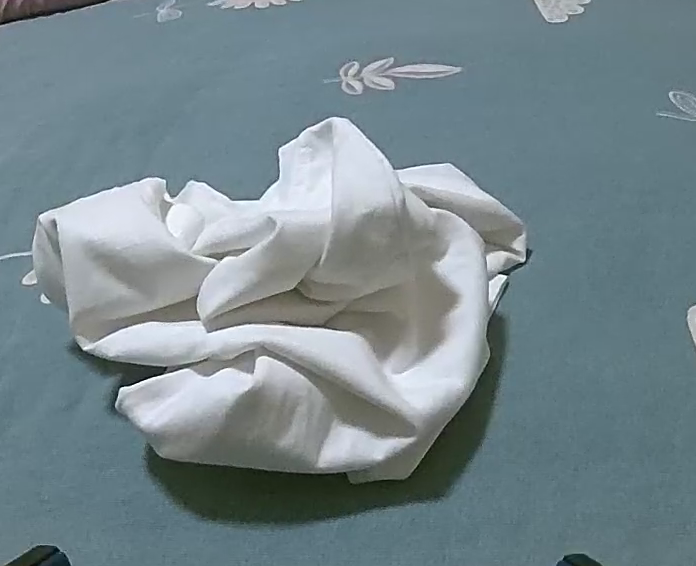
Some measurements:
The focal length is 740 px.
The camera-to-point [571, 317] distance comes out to 38.5 cm.
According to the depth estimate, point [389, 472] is 30.9 cm from the camera.
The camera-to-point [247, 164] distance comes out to 56.5 cm.
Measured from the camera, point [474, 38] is 73.2 cm away.
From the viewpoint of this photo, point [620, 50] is 67.9 cm away.
